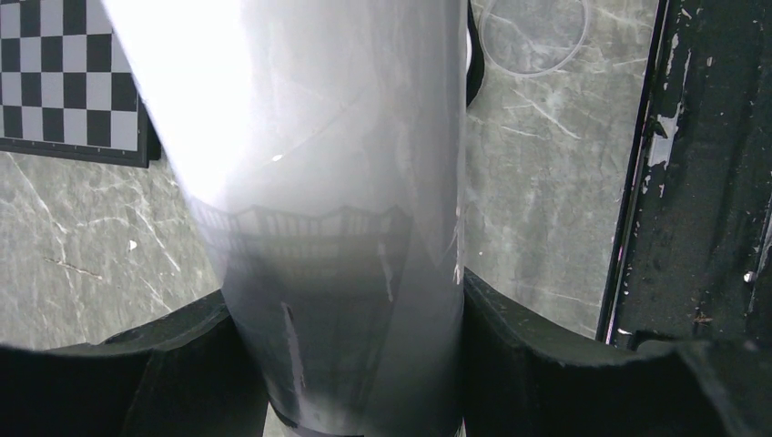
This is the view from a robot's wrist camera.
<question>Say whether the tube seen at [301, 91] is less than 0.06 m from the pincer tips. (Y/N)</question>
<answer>N</answer>
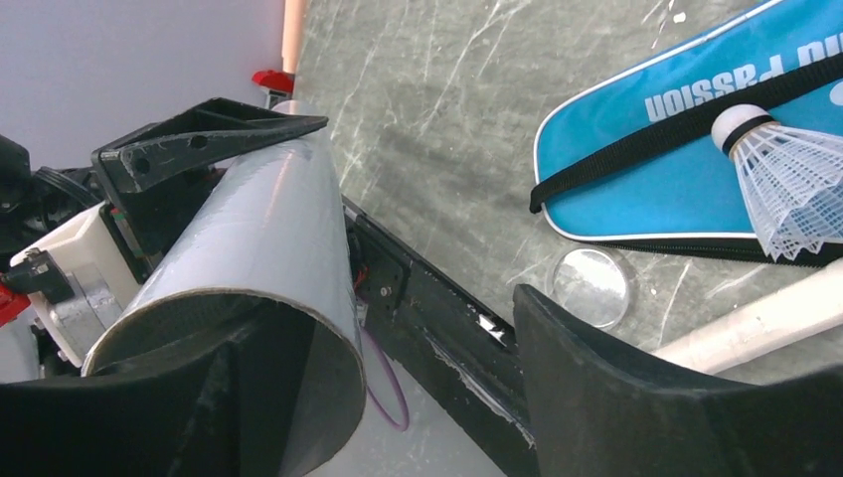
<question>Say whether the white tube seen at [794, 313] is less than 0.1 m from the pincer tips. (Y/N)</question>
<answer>N</answer>
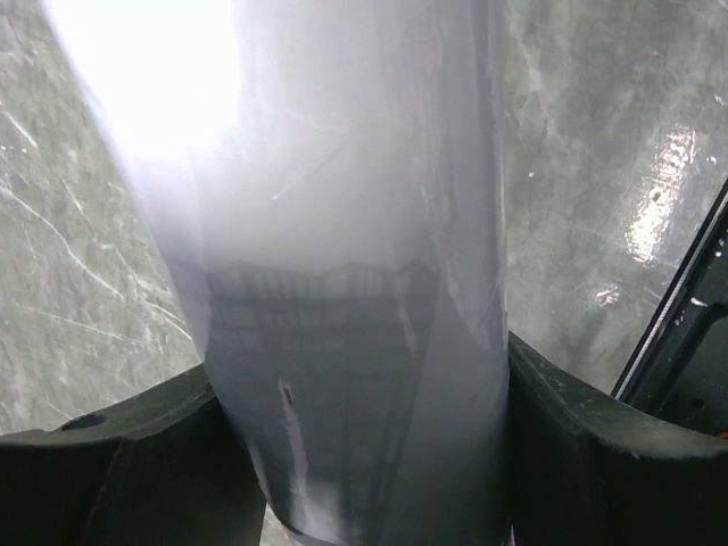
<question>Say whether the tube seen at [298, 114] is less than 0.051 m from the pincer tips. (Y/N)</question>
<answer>N</answer>
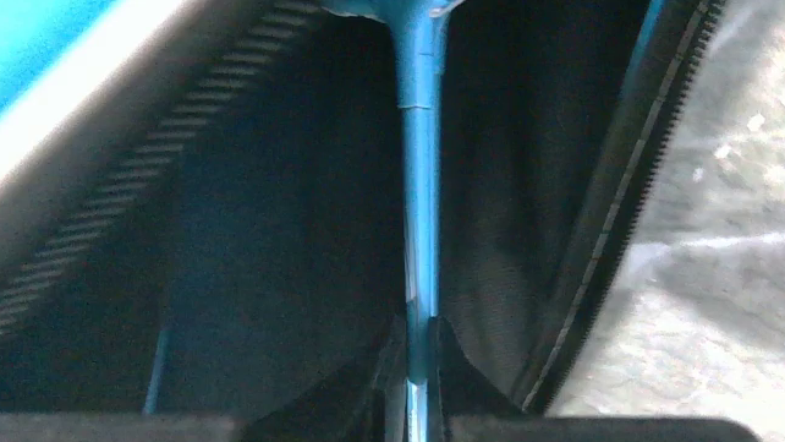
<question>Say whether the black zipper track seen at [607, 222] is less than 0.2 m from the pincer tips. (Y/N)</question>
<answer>Y</answer>
